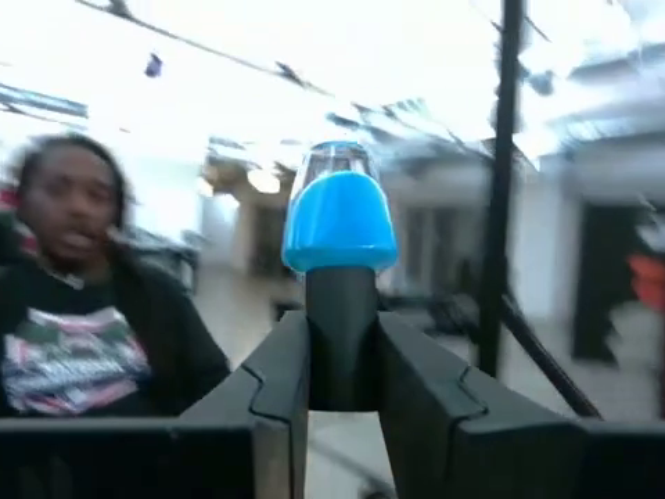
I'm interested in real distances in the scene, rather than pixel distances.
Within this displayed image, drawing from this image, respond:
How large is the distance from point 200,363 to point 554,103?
4338 mm

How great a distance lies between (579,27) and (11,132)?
489.1cm

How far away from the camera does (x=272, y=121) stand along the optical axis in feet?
15.827

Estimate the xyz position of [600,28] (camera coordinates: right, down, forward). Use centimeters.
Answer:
(213.9, -177.5, 377.8)

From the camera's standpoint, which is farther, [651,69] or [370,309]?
[651,69]

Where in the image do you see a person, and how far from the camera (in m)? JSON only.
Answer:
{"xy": [68, 333], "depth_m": 0.696}

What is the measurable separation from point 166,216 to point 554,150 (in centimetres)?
390.6

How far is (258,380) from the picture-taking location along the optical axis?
6.9 centimetres

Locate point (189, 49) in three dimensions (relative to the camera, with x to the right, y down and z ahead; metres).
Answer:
(-1.457, -2.026, 4.418)

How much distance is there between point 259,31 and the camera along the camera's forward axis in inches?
169.33

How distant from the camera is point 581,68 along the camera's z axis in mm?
3980

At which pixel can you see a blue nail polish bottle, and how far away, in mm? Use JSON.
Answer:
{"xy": [338, 226], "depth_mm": 95}

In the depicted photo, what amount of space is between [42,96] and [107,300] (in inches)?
160.64

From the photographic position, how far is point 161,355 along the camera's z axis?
77.7cm

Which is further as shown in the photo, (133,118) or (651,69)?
(133,118)

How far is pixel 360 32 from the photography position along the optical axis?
4.278m

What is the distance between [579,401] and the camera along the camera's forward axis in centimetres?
66.3

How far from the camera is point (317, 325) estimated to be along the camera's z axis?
0.096 m

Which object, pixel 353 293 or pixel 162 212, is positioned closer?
pixel 353 293
